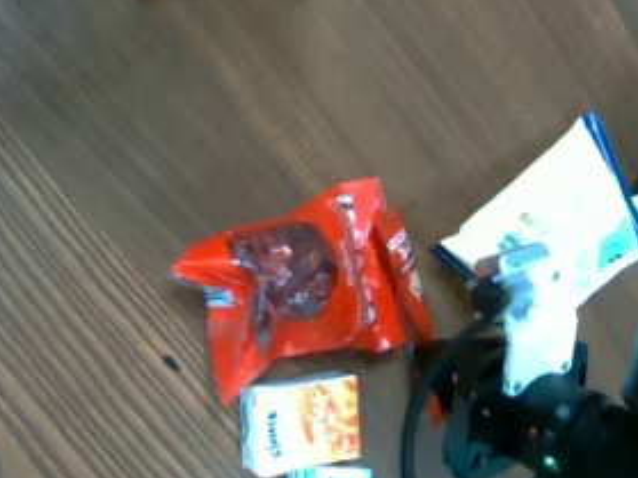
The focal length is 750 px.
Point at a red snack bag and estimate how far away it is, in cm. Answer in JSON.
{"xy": [296, 277], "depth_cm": 43.1}
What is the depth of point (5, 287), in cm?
39.3
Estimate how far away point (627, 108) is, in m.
0.68
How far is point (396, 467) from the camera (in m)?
0.51
